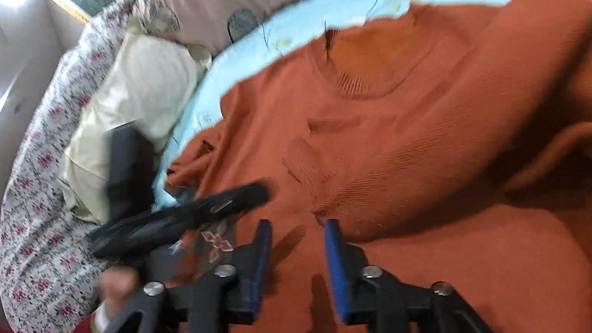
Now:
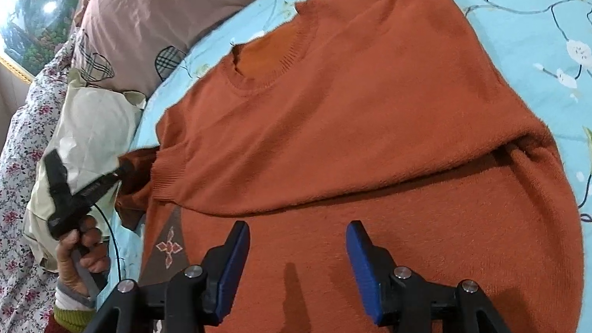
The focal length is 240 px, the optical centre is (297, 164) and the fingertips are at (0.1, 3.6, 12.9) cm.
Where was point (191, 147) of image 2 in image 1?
[260, 134]
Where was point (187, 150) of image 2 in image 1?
[255, 136]
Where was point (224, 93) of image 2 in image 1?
[310, 82]
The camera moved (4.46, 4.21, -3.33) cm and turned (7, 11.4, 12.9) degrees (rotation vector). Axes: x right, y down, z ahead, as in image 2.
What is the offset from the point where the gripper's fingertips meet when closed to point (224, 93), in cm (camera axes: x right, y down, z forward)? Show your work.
In image 1: (310, 82)
Lens distortion: too large to triangulate
Depth by eye ≈ 32.6 cm
Right of the camera ≈ -10.6 cm
Down from the camera ≈ -10.4 cm
Offset = (right, down, depth) − fingertips = (-10.6, -10.4, 32.6) − (0.1, 3.6, 12.9) = (-10.7, -14.0, 19.7) cm
Between the fingers? no
